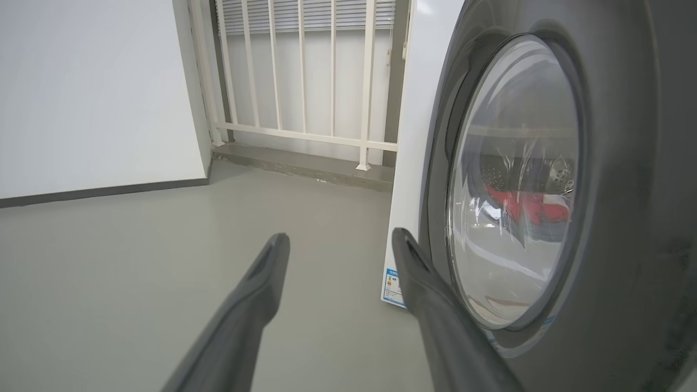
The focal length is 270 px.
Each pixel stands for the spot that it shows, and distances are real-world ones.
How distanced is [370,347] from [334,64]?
100.3 cm

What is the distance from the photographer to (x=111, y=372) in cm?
47.7

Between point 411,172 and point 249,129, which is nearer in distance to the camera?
point 411,172

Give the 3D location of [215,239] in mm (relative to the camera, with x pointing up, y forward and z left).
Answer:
(-161, 876, 429)

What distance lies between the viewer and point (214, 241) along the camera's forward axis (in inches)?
34.05

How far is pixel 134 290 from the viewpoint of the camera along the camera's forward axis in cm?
66.2

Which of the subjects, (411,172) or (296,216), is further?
(296,216)

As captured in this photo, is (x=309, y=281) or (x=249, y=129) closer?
(x=309, y=281)

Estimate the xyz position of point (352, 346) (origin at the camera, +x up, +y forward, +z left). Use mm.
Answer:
(-334, 569, -12)

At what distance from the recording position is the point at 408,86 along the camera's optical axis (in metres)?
0.460

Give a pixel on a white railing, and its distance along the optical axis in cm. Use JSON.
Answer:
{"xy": [304, 82], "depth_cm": 118.1}

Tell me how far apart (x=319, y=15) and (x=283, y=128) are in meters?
0.530

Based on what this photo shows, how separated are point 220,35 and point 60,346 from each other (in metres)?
1.291

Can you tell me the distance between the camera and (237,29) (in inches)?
47.88

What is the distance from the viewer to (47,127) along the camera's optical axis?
975 mm

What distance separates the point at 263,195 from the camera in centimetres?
117.6

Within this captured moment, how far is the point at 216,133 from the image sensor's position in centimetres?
149.1

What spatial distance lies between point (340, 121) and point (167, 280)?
0.874 m
